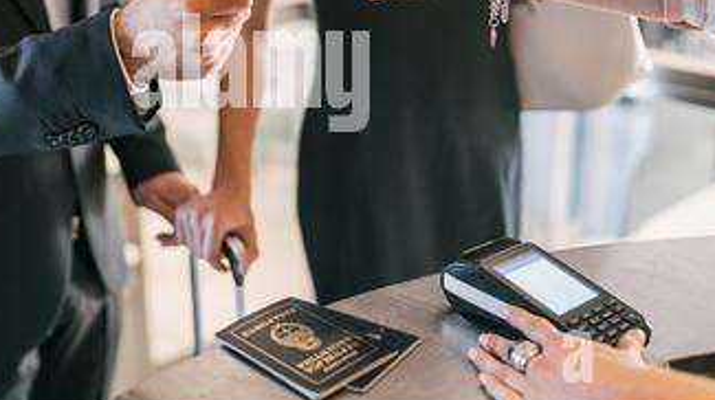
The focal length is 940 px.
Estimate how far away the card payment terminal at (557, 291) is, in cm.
90.8
